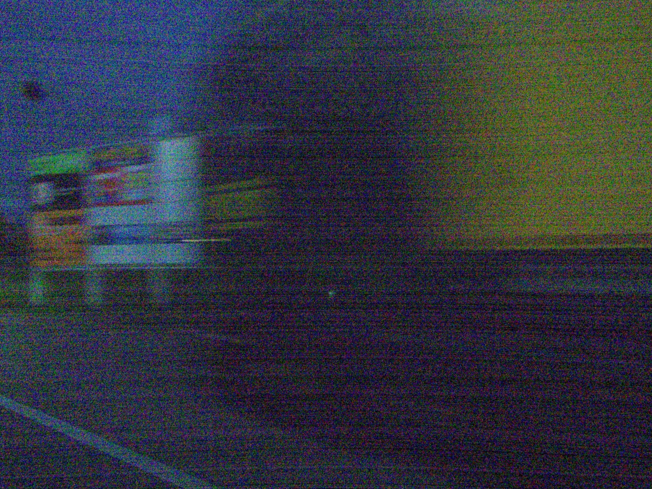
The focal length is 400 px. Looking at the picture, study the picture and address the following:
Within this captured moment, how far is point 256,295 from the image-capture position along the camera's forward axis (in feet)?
11.4

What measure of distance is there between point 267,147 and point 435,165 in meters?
1.69

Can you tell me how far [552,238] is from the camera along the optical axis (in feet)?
6.89

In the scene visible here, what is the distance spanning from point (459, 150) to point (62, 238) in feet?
35.8

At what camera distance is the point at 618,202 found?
78.6 inches

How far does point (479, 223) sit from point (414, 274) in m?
0.52

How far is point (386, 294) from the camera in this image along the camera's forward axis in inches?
109

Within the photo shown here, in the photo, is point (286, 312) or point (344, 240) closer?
point (344, 240)

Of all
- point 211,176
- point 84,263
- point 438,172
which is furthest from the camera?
point 84,263

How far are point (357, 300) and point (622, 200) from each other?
1.68 m

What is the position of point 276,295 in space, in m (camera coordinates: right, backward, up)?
(-0.41, -3.34, -0.41)

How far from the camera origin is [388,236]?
9.07 ft

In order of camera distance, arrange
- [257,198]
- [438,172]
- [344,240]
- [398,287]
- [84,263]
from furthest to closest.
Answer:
[84,263] > [438,172] > [257,198] > [344,240] > [398,287]

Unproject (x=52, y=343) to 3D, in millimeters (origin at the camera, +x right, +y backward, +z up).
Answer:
(-4639, -6888, -1616)

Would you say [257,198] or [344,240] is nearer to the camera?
[344,240]

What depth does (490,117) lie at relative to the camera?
2.35 m

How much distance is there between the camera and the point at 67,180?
10327 mm

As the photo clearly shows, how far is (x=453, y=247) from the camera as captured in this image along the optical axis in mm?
2601

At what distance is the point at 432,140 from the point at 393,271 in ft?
5.92

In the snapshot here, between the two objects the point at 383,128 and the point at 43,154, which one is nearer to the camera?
the point at 383,128

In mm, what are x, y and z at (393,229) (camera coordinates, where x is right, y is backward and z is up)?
(467, -2749, 98)

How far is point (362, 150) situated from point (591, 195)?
1404mm

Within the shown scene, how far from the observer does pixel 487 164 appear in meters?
2.37
